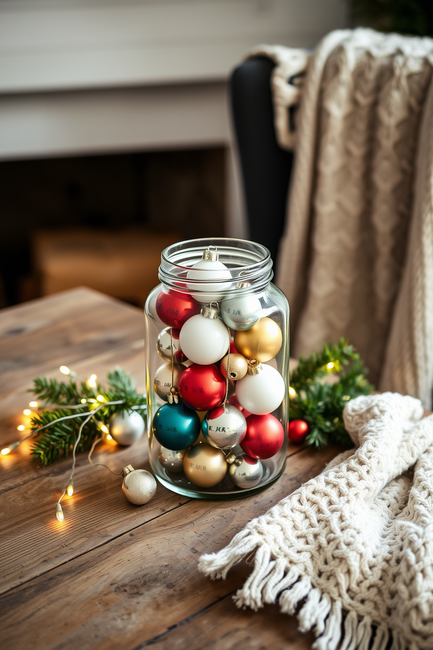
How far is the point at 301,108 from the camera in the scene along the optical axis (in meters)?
1.03

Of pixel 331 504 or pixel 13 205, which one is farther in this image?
pixel 13 205

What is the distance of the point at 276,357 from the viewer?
1.74ft

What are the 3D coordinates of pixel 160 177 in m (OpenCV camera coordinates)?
(-0.24, -0.62, 2.25)

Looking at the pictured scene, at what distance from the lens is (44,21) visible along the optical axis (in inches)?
59.9

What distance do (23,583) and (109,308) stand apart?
1.93 feet

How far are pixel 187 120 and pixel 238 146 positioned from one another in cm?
67

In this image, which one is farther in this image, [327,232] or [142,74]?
[142,74]

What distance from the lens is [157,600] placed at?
423mm

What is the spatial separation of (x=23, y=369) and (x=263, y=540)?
0.49m

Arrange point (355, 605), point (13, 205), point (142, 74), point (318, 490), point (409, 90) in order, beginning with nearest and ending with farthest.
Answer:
point (355, 605), point (318, 490), point (409, 90), point (142, 74), point (13, 205)

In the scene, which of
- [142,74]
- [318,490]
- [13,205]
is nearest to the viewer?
[318,490]

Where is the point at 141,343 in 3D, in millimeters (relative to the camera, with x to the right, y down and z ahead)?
(-119, 29, 843)

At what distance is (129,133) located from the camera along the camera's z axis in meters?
1.70

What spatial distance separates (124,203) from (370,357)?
1.53 metres

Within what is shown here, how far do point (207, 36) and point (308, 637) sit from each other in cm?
167

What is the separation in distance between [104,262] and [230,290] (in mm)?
1361

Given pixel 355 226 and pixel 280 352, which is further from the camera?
pixel 355 226

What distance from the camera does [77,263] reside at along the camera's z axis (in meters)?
1.75

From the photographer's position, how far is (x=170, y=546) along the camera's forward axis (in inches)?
18.7

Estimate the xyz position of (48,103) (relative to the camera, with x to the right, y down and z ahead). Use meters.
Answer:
(-0.51, -0.67, 1.61)

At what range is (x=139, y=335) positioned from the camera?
2.85 ft

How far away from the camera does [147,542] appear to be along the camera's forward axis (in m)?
0.48
